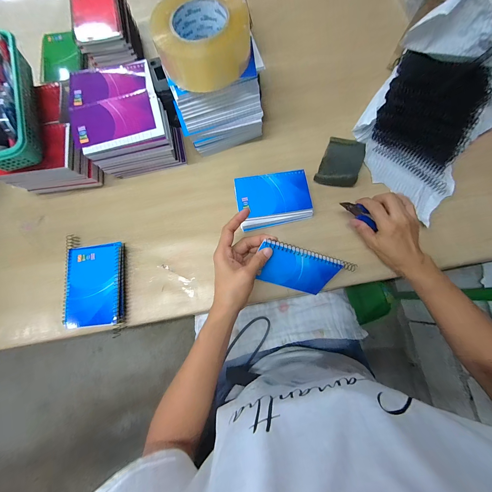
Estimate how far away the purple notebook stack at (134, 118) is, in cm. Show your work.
Edge pixels: (112, 67), (136, 175)
Physical size ≈ 20.3 cm
Size in pixels = sqrt((136 - 112)^2 + (175 - 67)^2) = 111 px
Focal length ≈ 230 px
Depth = focal length * physical size / size in pixels = 230 * 20.3 / 111 = 42.1 cm
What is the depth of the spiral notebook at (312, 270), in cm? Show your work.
Edge pixels: (261, 243), (354, 270)
Physical size ≈ 15.2 cm
Size in pixels = sqrt((354 - 261)^2 + (270 - 243)^2) = 97 px
Depth = focal length * physical size / size in pixels = 230 * 15.2 / 97 = 36.0 cm
